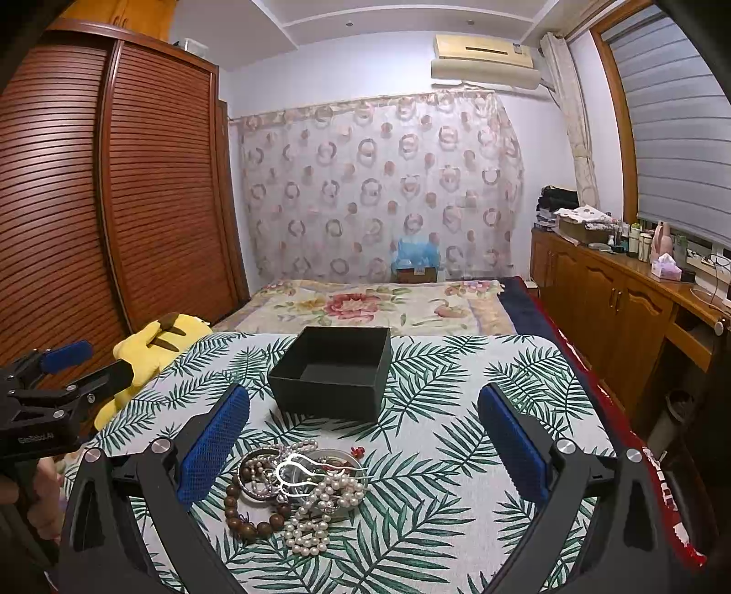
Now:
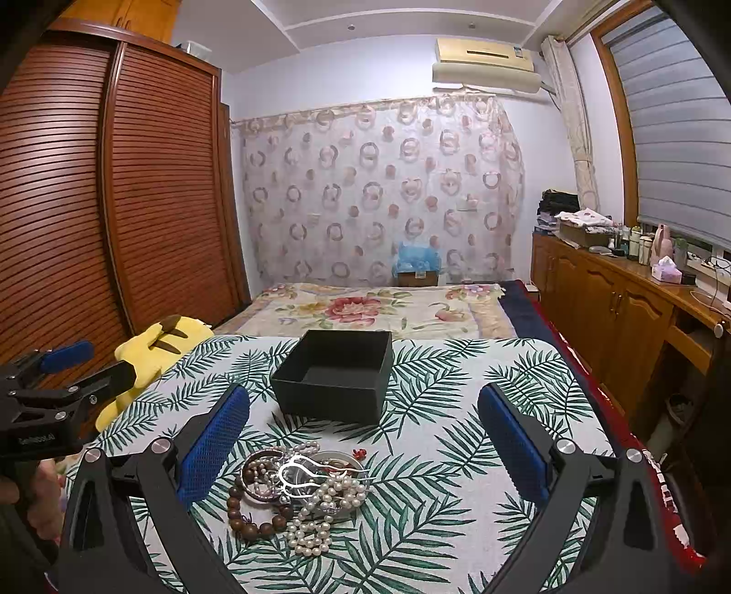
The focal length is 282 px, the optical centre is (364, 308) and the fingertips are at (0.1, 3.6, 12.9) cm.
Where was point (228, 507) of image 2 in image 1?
[225, 506]
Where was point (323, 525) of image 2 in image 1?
[321, 525]
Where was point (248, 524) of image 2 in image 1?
[245, 523]
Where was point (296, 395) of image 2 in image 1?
[294, 392]
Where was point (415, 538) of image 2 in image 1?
[414, 538]
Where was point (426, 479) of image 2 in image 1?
[425, 478]
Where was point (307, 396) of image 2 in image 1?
[305, 394]
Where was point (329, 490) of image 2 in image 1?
[327, 488]
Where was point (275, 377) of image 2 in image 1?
[273, 374]
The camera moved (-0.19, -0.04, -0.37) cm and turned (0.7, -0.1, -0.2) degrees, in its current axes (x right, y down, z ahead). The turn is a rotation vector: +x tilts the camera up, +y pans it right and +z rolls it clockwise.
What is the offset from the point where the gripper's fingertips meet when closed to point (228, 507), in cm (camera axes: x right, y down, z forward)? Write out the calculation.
Same point in image 1: (225, 506)
Lens distortion: too large to triangulate
Depth by eye ≈ 19.5 cm
Right of the camera ≈ -13.0 cm
Down from the camera ≈ 19.0 cm
Offset = (right, down, depth) − fingertips = (-13.0, 19.0, 19.5) − (0.1, 3.6, 12.9) = (-13.1, 15.4, 6.6) cm
Between the fingers? no
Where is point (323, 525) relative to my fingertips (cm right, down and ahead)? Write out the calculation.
Same point in image 1: (321, 525)
Lens distortion: too large to triangulate
Depth by eye ≈ 18.2 cm
Right of the camera ≈ -3.4 cm
Down from the camera ≈ 18.2 cm
Offset = (right, down, depth) − fingertips = (-3.4, 18.2, 18.2) − (0.1, 3.6, 12.9) = (-3.5, 14.6, 5.3) cm
Between the fingers? no
